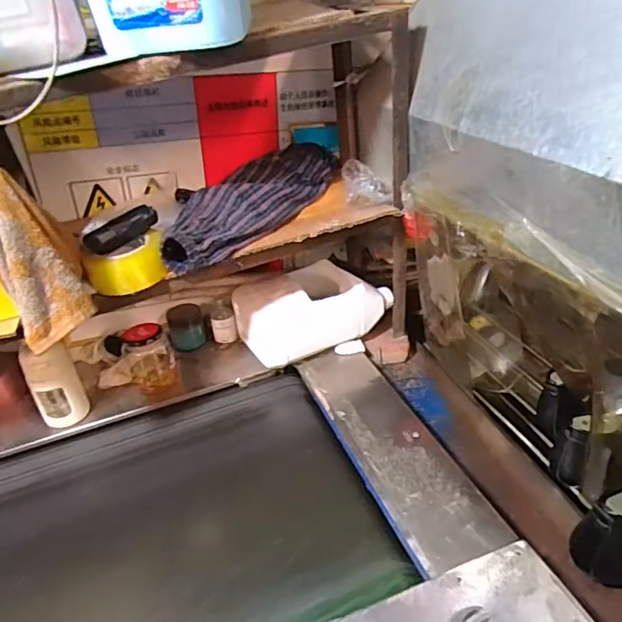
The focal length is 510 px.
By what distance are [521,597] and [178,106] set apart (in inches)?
35.27

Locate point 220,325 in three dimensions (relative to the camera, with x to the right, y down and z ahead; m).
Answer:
(-0.189, 0.030, 1.053)

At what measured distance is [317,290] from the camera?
3.503ft

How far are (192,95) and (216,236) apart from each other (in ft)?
0.985

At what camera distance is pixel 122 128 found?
2.890 ft

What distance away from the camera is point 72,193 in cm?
90.4

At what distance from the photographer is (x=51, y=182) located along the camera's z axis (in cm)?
89.2

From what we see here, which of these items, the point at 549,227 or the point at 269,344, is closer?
the point at 549,227

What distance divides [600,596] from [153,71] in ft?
2.816

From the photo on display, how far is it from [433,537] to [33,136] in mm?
876

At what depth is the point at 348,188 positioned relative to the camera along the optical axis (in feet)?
3.181

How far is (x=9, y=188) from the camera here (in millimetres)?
581

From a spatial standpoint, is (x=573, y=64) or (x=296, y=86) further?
(x=296, y=86)

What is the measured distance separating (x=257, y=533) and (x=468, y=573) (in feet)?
0.885

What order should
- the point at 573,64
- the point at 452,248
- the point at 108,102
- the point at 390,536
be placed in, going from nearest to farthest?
1. the point at 573,64
2. the point at 390,536
3. the point at 452,248
4. the point at 108,102

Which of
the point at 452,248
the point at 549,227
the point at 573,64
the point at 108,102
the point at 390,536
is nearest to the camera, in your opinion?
the point at 573,64

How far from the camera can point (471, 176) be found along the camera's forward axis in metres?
0.691

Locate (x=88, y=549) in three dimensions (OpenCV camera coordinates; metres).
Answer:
(-0.314, 0.337, 0.717)

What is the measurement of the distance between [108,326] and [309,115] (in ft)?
1.914

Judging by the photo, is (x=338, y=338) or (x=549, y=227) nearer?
(x=549, y=227)

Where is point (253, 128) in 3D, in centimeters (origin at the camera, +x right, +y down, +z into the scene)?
(-10.9, -34.9, 96.8)

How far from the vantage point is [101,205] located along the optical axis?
928 millimetres

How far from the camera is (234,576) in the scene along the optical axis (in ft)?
2.099
